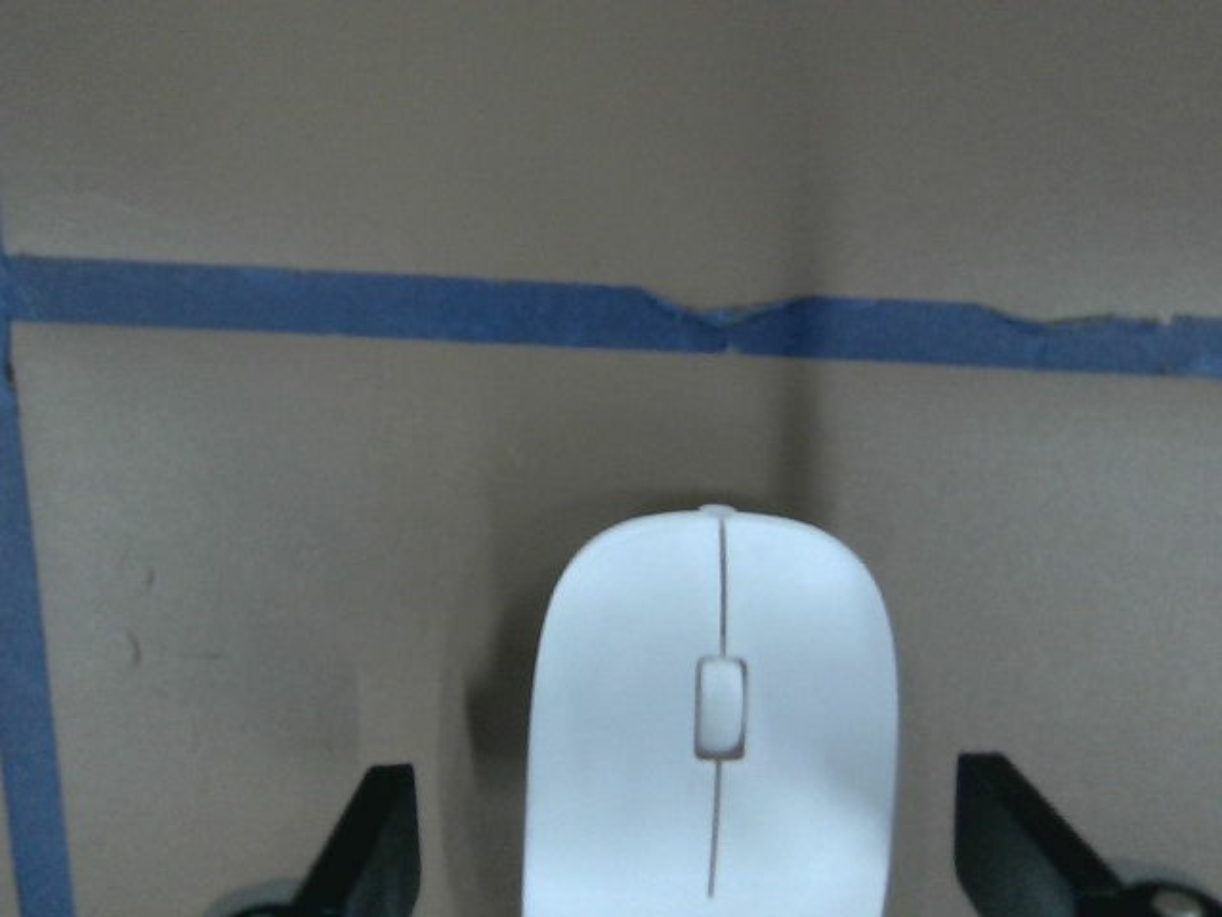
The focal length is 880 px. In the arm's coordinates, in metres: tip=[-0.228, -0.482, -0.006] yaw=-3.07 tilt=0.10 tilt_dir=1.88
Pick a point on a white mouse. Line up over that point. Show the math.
White mouse: pixel (711, 768)
Spot straight below the gripper: (682, 784)
Gap right in the picture ≈ 0.002 m
Gap up in the picture ≈ 0.015 m
Picture right, in the arm's axes = (cos(yaw), sin(yaw)) = (cos(-3.07), sin(-3.07)) = (-0.997, -0.072)
Picture up, in the arm's axes = (-sin(yaw), cos(yaw)) = (0.072, -0.997)
Move = gap right × picture right + gap up × picture up = 0.002 × (-0.997, -0.072) + 0.015 × (0.072, -0.997) = (-0.001, -0.015) m
Target = tip + move = (-0.228, -0.482) + (-0.001, -0.015) = (-0.229, -0.497) m
Distance to move = √((-0.001)² + (-0.015)²) = 0.015 m
Already lined up (within 0.02 m)? 0.015 < 0.02, so yes
